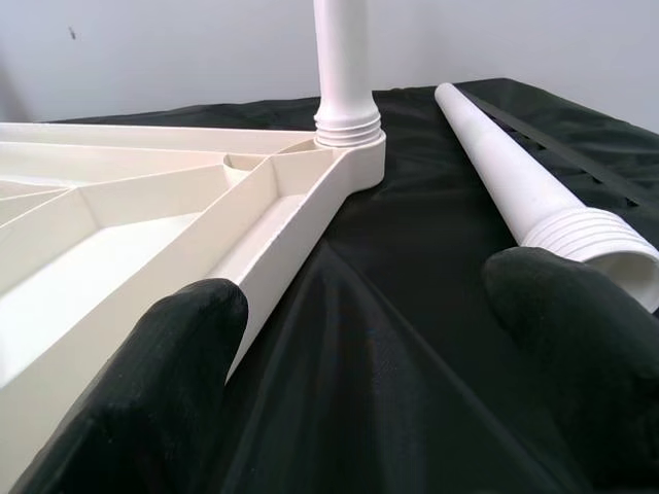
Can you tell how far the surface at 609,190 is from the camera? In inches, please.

11.3

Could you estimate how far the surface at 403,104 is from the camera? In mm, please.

543

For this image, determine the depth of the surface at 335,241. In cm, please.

26.5

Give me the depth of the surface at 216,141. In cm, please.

34.8

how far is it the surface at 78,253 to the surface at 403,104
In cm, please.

42.0

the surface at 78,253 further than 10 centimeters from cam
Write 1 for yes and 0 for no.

1

